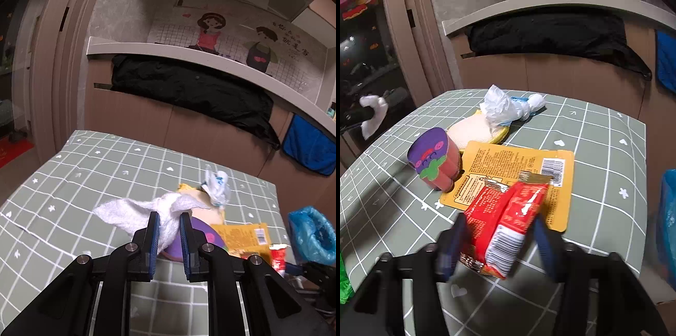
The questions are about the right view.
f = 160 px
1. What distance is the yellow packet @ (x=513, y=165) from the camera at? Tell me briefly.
Looks like 0.181m.
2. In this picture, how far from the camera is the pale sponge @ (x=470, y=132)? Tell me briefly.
Approximately 0.237m.
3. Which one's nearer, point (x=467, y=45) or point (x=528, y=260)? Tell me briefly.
Should be point (x=528, y=260).
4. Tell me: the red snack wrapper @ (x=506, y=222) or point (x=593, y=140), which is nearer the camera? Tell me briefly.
The red snack wrapper @ (x=506, y=222), it seems.
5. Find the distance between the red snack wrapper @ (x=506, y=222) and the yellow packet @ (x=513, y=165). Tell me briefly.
Somewhere around 0.090m.
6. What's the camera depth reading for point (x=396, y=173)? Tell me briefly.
Roughly 0.218m.
